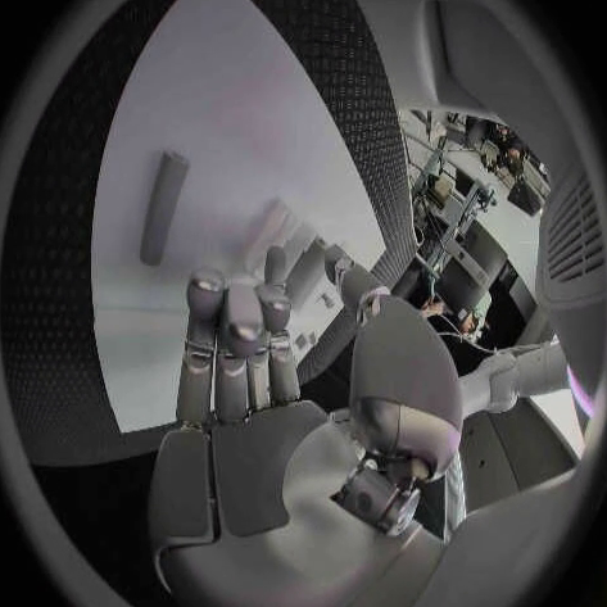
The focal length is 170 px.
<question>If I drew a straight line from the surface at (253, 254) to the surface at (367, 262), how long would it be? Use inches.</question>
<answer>~9in</answer>
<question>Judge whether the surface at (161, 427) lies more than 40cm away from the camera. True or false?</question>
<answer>False</answer>
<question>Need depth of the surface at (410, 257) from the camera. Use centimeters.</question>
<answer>~54cm</answer>
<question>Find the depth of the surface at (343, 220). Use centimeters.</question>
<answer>~19cm</answer>
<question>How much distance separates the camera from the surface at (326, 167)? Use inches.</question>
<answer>~5in</answer>
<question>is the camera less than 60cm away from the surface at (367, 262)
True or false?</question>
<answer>True</answer>
